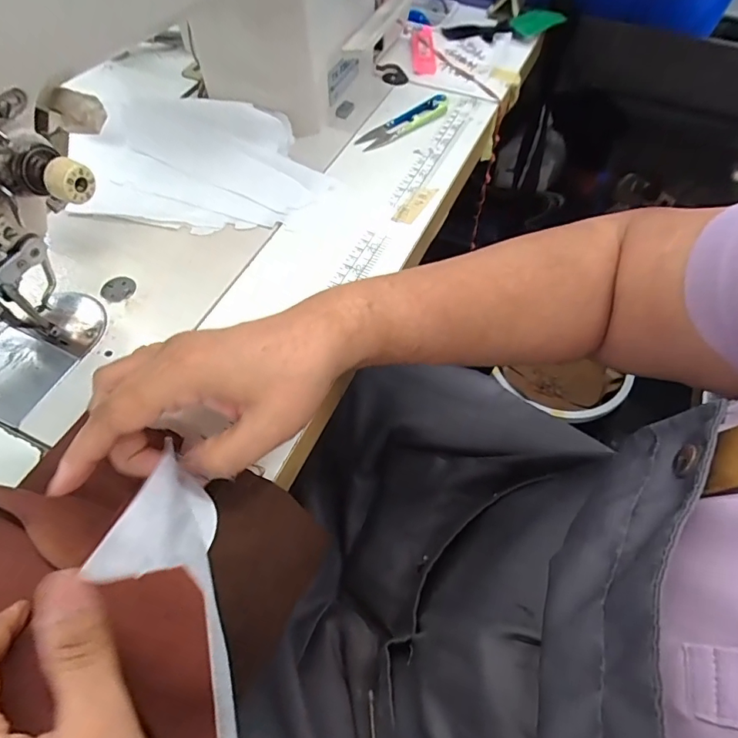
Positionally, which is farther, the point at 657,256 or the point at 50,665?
the point at 657,256

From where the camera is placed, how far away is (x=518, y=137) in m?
0.889

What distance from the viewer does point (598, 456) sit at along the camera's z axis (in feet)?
1.398

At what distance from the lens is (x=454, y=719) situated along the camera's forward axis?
257mm

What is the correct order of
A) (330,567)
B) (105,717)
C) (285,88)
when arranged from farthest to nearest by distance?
(330,567), (285,88), (105,717)

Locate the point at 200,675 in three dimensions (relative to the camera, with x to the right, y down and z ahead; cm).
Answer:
(-7.6, 13.8, 21.7)

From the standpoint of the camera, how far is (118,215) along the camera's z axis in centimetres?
39.2

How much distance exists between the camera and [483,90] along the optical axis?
0.482 m

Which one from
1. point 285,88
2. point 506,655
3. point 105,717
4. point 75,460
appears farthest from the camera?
point 285,88

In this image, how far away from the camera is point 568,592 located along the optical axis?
0.211m

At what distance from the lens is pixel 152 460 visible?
0.253 metres

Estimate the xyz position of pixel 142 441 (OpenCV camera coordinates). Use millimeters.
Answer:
(-120, 38, 256)

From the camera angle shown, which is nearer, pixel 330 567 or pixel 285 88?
pixel 285 88

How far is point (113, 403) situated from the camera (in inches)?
8.81

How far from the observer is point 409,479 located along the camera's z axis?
19.05 inches

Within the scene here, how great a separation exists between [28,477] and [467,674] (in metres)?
0.275

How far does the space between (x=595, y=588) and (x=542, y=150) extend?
2.427 feet

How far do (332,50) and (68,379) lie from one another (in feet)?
1.129

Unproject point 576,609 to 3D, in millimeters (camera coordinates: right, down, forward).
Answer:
(87, 100, 201)

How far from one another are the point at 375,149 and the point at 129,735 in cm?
43.7

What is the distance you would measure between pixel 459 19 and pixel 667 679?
2.167 ft

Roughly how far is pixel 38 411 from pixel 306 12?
348 millimetres

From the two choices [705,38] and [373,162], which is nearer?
[373,162]
